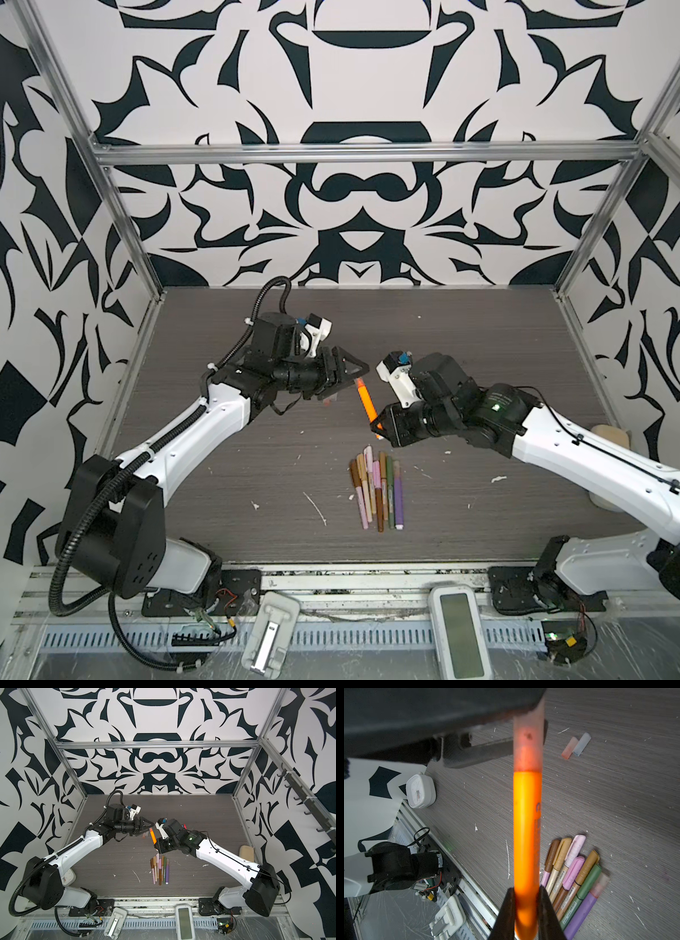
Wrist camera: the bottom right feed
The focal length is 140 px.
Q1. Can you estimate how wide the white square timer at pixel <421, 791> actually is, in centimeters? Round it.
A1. Roughly 10 cm.

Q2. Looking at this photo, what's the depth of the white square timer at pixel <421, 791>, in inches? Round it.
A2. Roughly 17 in.

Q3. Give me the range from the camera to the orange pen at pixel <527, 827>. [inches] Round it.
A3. Roughly 3 in.

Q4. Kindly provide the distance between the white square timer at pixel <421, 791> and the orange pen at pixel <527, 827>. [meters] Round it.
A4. Roughly 0.50 m.

